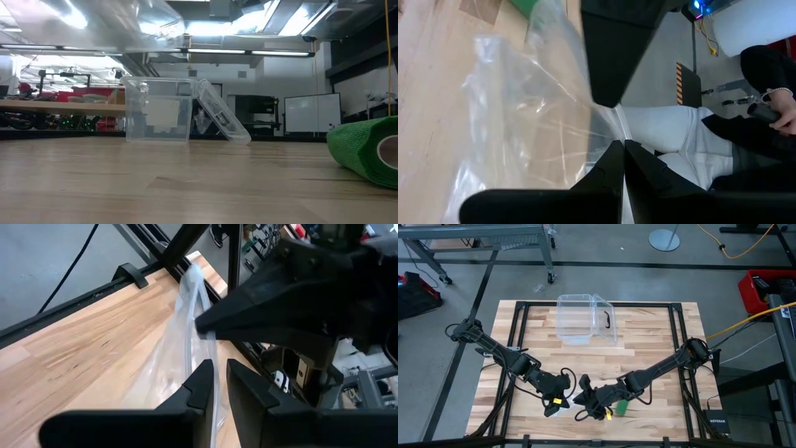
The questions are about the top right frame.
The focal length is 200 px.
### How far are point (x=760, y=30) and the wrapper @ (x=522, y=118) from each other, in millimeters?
Approx. 3271 mm

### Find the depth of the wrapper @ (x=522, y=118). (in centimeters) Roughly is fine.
Approx. 29 cm

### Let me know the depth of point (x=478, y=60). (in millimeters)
Approx. 270 mm

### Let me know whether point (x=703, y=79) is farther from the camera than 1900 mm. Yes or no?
Yes

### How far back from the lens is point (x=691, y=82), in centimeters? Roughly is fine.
Approx. 216 cm

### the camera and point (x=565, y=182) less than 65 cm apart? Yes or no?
Yes

